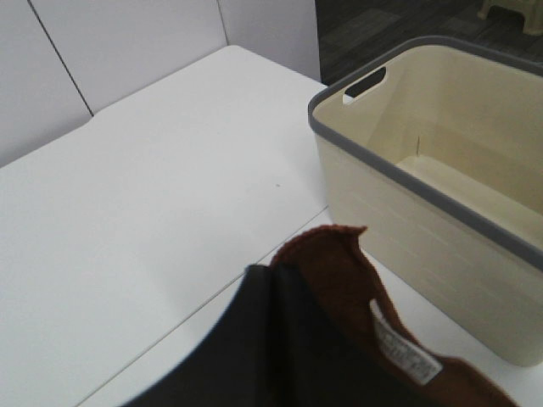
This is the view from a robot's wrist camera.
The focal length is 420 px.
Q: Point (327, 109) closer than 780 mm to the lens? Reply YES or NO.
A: YES
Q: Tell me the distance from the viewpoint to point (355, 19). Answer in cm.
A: 274.8 cm or so.
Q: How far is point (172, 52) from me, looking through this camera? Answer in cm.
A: Estimated at 104.1 cm.
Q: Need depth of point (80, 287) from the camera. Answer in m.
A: 0.633 m from the camera.
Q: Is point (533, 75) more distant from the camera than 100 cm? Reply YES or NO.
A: NO
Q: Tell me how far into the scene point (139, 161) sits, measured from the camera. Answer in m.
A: Depth: 0.826 m.
